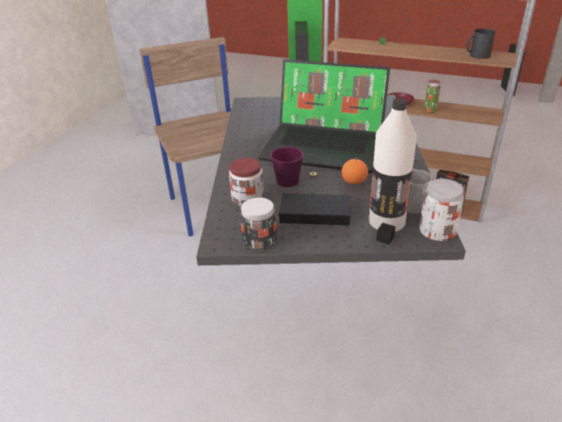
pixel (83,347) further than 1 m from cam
yep
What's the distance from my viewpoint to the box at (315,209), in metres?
1.20 m
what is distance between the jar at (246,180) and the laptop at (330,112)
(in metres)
0.50 m
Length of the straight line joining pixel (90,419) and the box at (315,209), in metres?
1.17 m
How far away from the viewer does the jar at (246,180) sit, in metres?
1.22 m
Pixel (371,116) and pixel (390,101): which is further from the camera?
pixel (390,101)
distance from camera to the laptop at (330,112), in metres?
1.58 m
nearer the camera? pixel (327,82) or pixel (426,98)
pixel (327,82)
